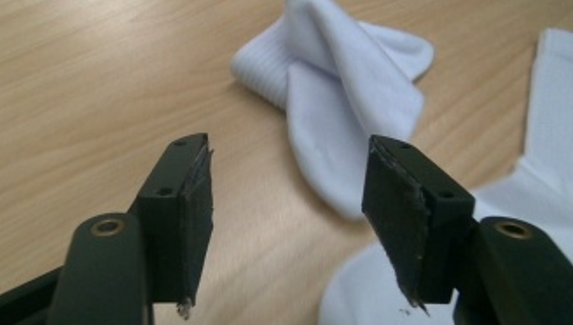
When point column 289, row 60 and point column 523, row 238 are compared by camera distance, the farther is point column 289, row 60.
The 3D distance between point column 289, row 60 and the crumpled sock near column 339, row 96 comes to 3.2 cm.
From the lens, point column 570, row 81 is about 22.3 cm away.
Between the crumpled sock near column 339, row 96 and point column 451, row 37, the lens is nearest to the crumpled sock near column 339, row 96.
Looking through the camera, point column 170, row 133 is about 18.9 cm away.
